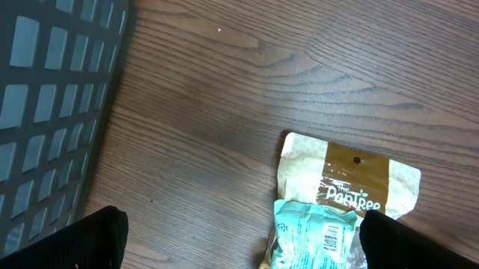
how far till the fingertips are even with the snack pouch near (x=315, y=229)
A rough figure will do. 10 centimeters
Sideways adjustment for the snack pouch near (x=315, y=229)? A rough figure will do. right by 7 centimeters
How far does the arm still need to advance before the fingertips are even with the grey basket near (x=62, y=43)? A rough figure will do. 9 centimeters
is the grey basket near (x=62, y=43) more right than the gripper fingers nope
